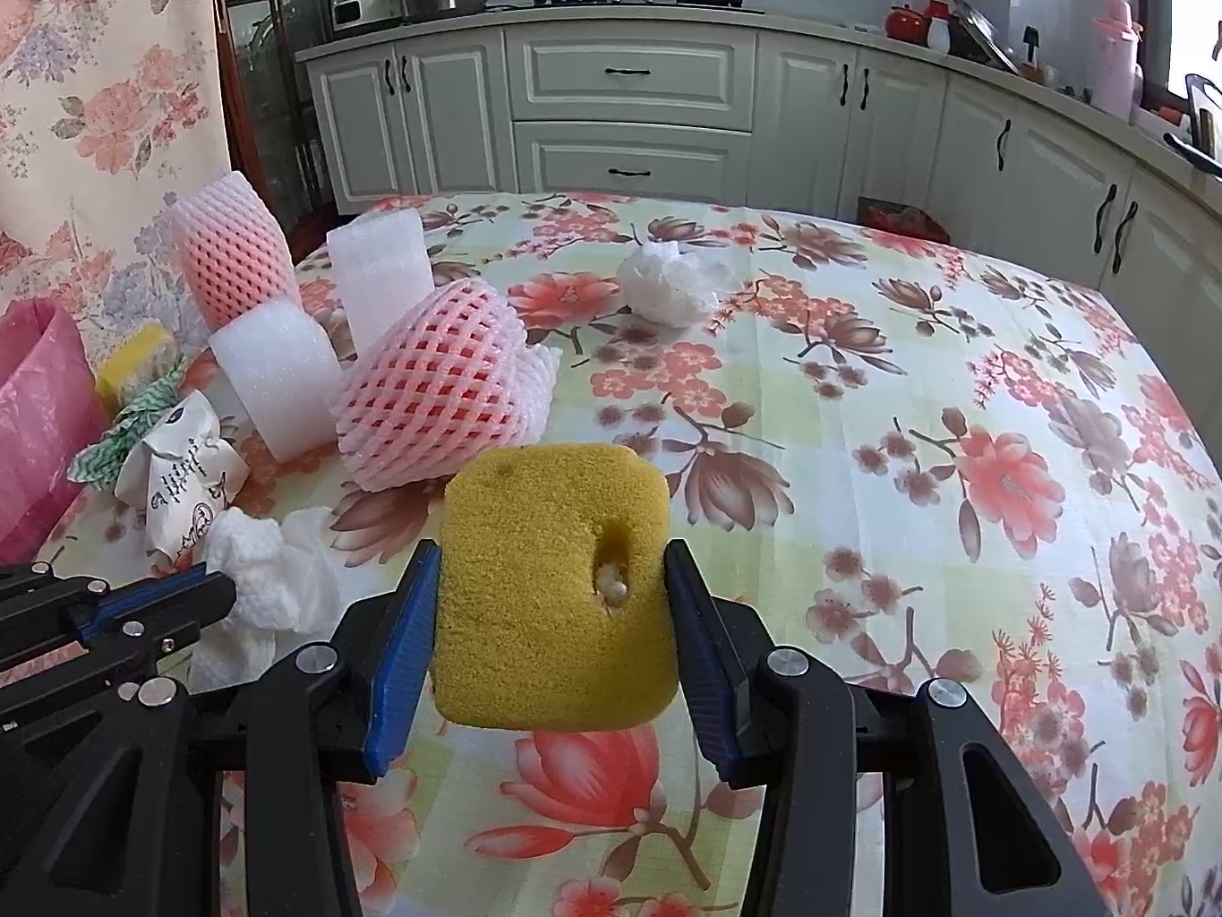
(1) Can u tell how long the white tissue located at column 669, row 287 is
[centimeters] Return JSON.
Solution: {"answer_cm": 6.1}
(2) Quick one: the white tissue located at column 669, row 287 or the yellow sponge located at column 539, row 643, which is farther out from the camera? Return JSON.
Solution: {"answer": "white tissue"}
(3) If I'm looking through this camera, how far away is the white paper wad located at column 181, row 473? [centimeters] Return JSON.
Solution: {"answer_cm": 20.6}
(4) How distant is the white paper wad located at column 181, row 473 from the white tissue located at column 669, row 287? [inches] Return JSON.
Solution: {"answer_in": 10.4}
